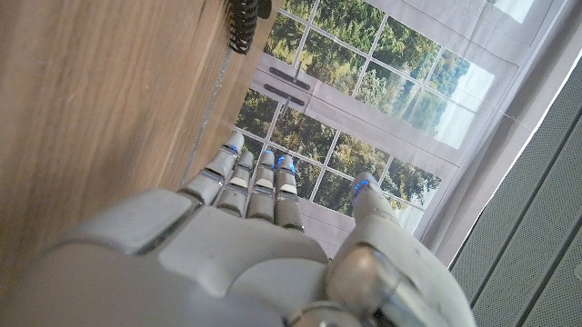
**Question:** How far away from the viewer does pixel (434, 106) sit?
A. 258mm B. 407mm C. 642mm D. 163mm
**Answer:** C

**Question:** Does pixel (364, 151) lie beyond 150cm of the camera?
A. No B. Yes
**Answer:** A

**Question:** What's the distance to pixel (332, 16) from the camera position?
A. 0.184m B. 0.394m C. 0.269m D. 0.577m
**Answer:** D

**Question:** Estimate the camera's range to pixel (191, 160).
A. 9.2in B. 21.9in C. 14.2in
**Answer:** C

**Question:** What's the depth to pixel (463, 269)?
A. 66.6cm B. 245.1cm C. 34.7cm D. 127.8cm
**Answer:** D

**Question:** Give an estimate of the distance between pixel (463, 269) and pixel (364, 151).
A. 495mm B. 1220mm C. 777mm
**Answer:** B

